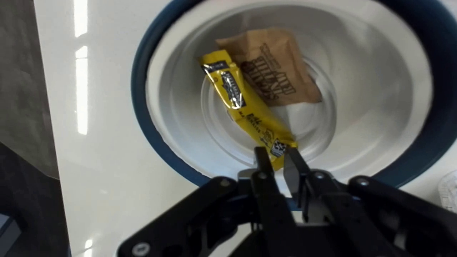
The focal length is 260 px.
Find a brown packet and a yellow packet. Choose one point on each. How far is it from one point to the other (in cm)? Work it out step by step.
Brown packet: pixel (276, 67), depth ≈ 13.7 cm
Yellow packet: pixel (246, 106), depth ≈ 15.8 cm
Gap across the image ≈ 2.3 cm
Depth gap = 15.8 - 13.7 = 2.1 cm
Straight-line distance = √(gap across the image² + depth gap²) = √(2.3² + 2.1²) = 3.1 cm
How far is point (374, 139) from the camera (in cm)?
16.3
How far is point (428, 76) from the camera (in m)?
0.12
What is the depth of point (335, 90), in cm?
17.3
